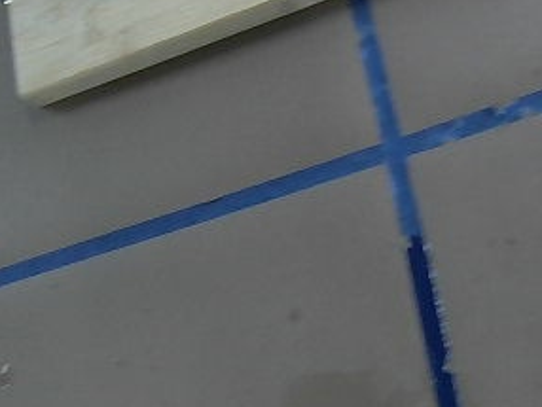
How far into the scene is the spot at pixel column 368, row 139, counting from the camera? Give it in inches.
16.4 in
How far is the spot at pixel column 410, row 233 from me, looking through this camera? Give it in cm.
39.8 cm
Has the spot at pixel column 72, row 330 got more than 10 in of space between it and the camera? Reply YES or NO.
YES
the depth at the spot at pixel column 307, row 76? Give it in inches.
17.2 in
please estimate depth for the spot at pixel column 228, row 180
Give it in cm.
44.3 cm
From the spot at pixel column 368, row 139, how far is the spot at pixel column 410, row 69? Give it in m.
0.038 m
